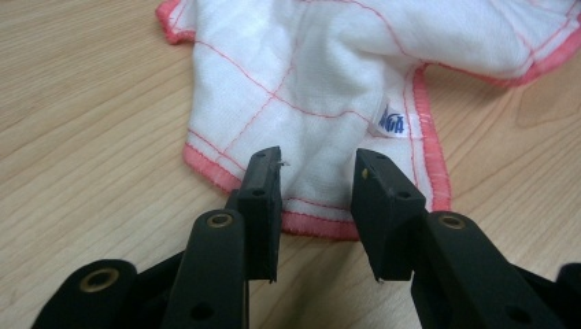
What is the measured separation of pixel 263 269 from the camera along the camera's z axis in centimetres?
7.7

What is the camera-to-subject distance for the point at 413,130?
120 millimetres

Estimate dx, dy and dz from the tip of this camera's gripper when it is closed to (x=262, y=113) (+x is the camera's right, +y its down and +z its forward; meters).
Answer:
(-0.020, -0.027, 0.001)

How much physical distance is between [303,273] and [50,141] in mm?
115

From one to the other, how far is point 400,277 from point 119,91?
138 mm

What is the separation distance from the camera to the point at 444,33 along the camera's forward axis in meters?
0.119

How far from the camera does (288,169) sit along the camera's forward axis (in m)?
0.100

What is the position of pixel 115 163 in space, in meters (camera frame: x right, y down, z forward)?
(-0.069, 0.000, 0.117)

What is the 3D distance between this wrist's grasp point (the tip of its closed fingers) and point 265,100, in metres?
0.039

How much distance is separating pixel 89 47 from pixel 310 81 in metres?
0.117

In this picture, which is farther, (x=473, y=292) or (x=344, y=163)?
(x=344, y=163)

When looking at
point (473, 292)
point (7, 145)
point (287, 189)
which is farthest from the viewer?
point (7, 145)

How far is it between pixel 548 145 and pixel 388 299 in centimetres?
10.1

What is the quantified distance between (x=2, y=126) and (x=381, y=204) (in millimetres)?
155

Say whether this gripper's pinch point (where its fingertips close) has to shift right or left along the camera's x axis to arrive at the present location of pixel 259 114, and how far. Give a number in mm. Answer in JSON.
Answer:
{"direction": "left", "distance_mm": 21}

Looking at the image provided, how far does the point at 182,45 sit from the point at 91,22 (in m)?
0.055

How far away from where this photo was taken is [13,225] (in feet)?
0.342

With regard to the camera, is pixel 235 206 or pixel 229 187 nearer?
pixel 235 206

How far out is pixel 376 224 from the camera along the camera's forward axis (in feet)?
0.257

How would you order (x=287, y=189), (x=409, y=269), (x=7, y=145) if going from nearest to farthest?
(x=409, y=269) < (x=287, y=189) < (x=7, y=145)

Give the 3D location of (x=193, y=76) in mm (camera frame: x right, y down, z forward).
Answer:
(-46, -42, 141)

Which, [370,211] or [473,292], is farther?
[370,211]

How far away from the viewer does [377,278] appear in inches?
3.06

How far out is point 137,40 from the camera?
0.501 feet

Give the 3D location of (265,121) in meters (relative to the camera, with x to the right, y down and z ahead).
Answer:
(-0.010, -0.016, 0.112)

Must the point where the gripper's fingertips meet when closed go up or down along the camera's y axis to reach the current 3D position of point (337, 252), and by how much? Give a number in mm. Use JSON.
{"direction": "down", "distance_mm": 23}

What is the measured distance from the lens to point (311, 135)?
10.8 centimetres
